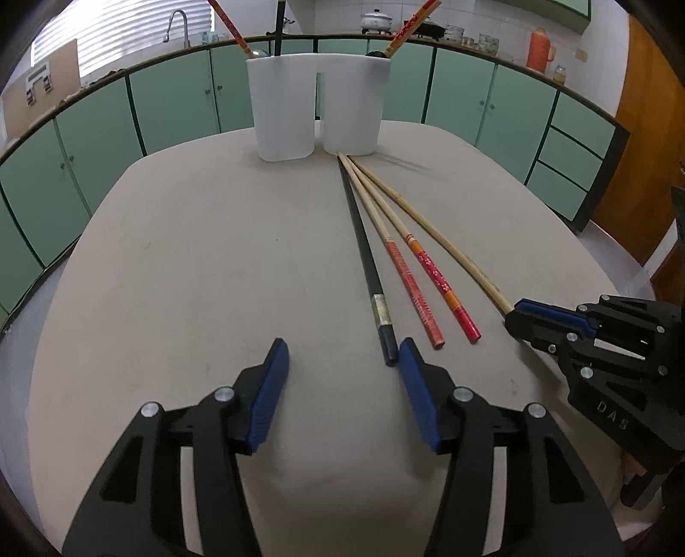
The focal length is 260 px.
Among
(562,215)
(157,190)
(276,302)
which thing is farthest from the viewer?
(562,215)

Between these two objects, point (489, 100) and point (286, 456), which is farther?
point (489, 100)

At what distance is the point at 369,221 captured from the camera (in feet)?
0.65

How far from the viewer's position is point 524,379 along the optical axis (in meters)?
0.12

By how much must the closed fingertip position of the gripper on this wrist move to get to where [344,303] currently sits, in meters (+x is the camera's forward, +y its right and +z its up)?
(0.018, 0.001, 0.022)

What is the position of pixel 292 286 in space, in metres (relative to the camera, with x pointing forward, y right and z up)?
(0.155, -0.031, -0.003)

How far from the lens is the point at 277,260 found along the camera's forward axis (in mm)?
168

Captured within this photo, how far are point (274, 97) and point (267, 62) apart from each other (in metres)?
0.04

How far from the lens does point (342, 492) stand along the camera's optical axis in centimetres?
8.5

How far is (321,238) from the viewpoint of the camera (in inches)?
7.25

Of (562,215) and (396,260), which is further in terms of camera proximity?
(562,215)

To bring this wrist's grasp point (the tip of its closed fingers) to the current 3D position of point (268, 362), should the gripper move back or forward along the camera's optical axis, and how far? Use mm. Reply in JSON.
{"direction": "back", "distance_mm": 31}

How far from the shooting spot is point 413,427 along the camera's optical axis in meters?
0.10

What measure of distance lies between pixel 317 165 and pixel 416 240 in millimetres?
146

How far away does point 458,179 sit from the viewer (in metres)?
0.26

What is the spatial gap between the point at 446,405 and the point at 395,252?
11.4cm

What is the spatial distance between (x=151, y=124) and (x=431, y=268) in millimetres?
1555

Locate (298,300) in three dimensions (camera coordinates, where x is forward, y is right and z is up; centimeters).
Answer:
(14.8, -2.6, -1.1)

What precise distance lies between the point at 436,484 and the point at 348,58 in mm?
322

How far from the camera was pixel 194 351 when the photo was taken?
0.403ft

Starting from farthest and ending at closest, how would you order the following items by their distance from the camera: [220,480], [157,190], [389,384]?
[157,190]
[389,384]
[220,480]

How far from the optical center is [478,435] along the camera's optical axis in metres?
0.06

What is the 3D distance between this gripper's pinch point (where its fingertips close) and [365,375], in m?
0.02

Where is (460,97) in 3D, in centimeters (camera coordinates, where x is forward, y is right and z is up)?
(112.8, 66.7, 105.5)

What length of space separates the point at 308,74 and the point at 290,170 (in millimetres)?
105

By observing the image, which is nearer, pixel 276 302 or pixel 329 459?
pixel 329 459

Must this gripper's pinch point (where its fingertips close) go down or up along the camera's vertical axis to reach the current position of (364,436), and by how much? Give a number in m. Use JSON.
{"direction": "down", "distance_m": 0.034}
